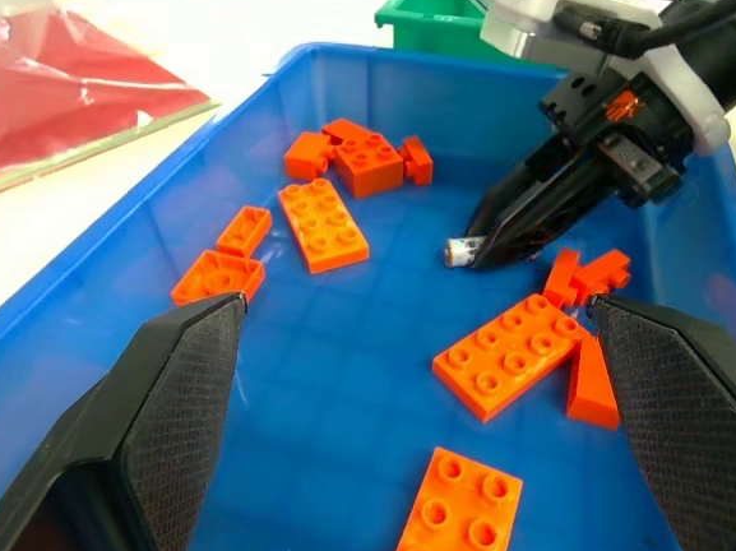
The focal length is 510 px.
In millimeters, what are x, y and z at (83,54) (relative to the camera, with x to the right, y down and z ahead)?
(-234, -182, 406)

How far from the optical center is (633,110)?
0.621ft

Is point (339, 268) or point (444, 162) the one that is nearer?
point (339, 268)

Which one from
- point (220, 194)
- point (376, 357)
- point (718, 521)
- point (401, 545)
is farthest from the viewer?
point (220, 194)

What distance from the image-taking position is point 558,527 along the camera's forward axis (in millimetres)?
162

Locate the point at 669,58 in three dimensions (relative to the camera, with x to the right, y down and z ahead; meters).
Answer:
(0.109, -0.079, 0.178)

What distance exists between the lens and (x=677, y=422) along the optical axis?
7.1cm

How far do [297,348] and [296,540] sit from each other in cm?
7.6

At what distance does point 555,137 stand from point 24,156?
0.315 metres

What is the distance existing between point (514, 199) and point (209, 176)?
0.147 metres

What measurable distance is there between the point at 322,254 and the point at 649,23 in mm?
160

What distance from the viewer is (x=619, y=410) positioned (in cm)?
8.8

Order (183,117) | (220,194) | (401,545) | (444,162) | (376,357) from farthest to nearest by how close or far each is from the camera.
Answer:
(183,117), (444,162), (220,194), (376,357), (401,545)

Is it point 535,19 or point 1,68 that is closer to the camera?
point 535,19

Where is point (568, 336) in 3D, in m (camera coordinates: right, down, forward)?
(0.080, 0.024, 0.199)

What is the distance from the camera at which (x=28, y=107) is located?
0.341 meters

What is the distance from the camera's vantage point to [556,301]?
8.55 inches

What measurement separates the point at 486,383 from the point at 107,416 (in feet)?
0.505

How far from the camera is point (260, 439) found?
186 millimetres

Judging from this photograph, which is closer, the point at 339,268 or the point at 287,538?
the point at 287,538

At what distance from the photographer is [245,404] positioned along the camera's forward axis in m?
0.196

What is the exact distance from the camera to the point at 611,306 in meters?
0.093
